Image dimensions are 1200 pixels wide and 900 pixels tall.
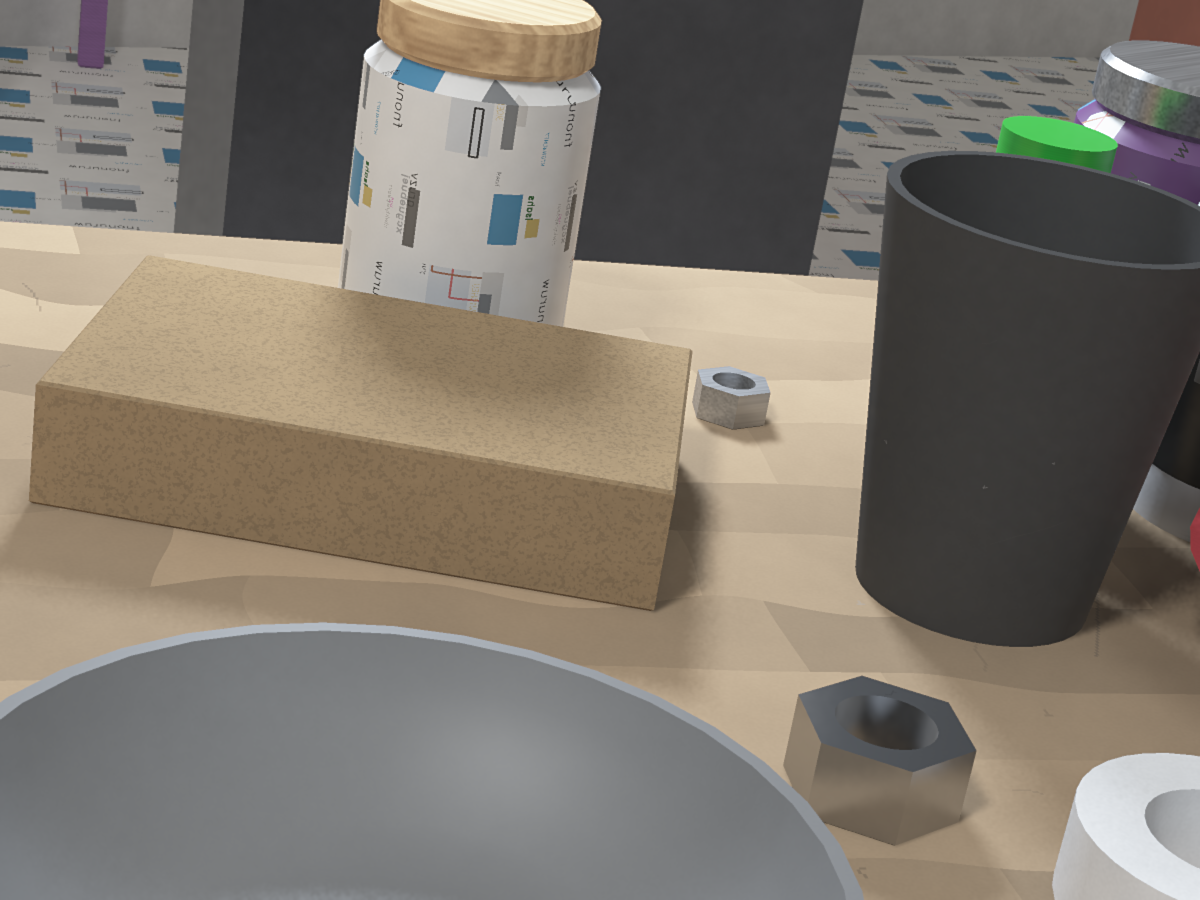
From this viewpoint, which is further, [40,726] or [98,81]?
[98,81]

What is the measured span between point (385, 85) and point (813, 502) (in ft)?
0.508

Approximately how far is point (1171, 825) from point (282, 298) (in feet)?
0.854

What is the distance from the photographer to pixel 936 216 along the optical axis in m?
0.495

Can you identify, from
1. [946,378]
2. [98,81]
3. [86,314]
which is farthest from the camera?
[98,81]

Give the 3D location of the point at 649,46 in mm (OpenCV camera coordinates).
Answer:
(35, -283, 1602)

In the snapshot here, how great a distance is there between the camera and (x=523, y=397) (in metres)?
0.544

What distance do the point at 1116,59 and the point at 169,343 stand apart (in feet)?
0.906

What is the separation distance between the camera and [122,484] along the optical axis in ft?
1.697

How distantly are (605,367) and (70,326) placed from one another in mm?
155

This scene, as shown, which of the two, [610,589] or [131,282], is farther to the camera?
[131,282]

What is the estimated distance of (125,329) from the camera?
54.5 cm

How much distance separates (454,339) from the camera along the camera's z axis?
0.573 m

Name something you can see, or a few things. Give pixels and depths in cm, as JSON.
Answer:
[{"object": "nut", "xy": [731, 397], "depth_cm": 62.5}, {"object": "jar", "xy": [473, 155], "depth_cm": 58.8}]

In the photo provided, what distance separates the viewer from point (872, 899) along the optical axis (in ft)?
1.396

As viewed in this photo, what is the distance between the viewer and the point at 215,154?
1651mm

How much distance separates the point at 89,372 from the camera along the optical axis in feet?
1.700

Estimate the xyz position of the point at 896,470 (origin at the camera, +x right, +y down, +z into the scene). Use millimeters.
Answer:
(68, 5, 525)
